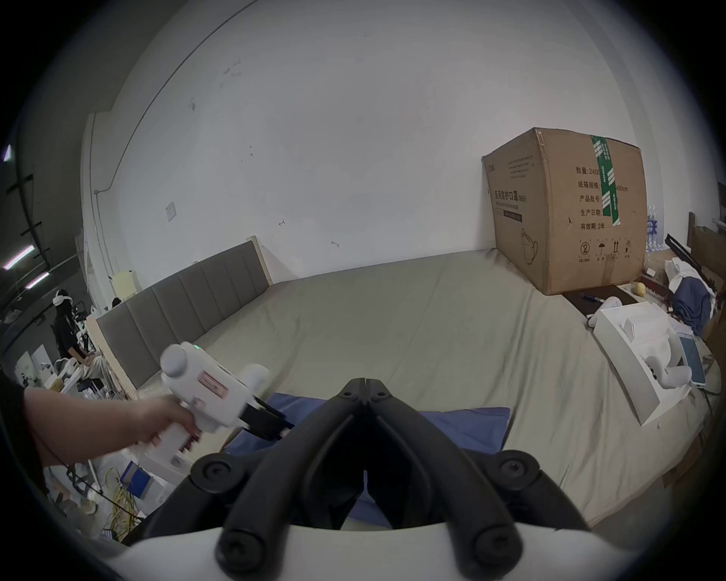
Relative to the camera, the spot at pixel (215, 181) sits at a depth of 130.9 centimeters.
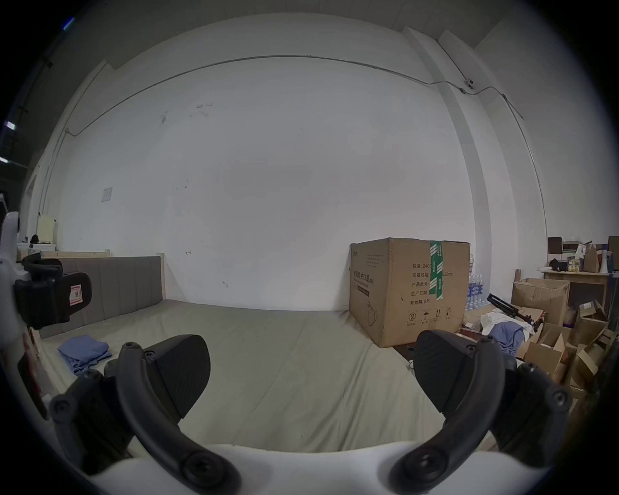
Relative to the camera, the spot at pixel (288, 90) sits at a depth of 134.9 centimeters.
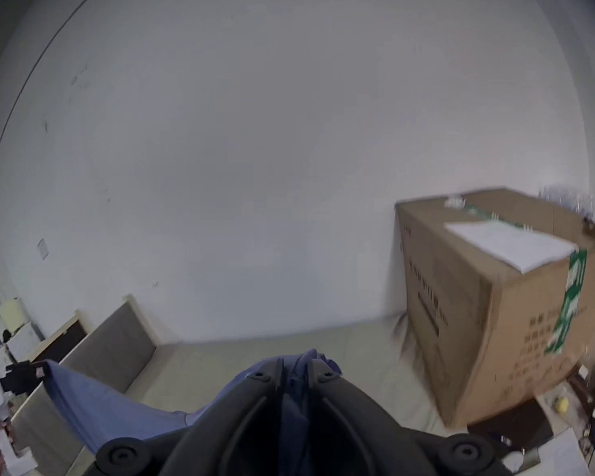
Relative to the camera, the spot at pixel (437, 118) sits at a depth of 73.0 centimeters.
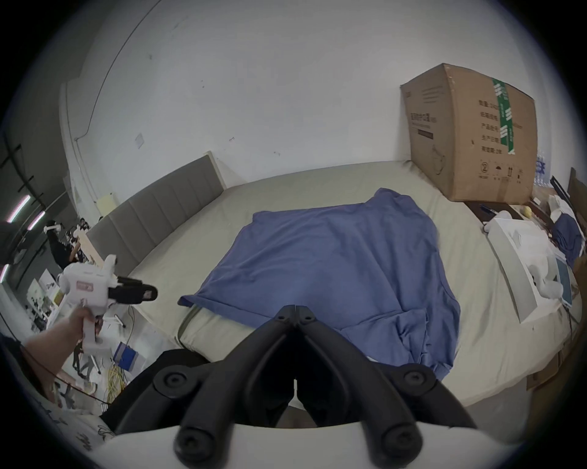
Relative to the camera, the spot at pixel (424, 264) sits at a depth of 30.5 centimeters.
